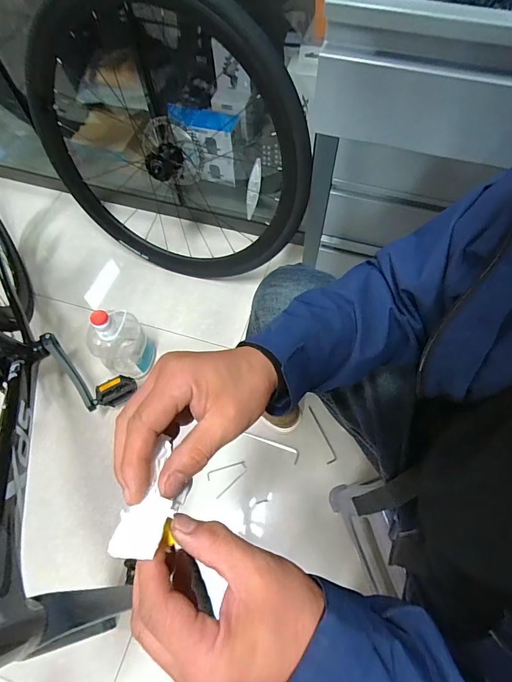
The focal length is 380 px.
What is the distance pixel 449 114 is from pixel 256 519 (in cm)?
79.5

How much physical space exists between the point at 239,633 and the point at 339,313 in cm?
26.5

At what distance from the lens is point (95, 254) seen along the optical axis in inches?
44.69

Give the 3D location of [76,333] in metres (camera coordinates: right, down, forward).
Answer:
(-0.490, -0.024, 1.036)

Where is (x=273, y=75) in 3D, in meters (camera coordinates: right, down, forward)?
(0.032, -0.487, 0.674)

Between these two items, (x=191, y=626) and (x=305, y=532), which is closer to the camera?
(x=191, y=626)

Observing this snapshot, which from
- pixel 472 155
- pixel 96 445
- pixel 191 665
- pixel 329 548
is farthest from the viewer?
pixel 96 445

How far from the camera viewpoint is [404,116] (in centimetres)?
32.6

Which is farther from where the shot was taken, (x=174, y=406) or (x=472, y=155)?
(x=472, y=155)

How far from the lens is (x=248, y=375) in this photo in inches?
11.86

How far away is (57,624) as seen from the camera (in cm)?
48.7

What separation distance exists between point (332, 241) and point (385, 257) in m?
0.533

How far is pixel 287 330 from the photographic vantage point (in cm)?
35.1

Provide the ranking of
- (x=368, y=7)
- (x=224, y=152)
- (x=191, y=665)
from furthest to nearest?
(x=224, y=152), (x=368, y=7), (x=191, y=665)

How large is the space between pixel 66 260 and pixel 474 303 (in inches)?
45.27

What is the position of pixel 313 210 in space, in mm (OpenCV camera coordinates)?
(132, -302, 857)

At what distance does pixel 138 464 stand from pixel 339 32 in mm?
356

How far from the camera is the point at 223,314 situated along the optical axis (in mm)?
1061

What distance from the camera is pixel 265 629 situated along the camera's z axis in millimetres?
232

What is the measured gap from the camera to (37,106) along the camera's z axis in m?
0.830

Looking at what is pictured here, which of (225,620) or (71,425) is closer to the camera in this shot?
(225,620)

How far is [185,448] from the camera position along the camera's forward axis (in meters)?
0.275

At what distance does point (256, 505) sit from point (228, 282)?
601 millimetres
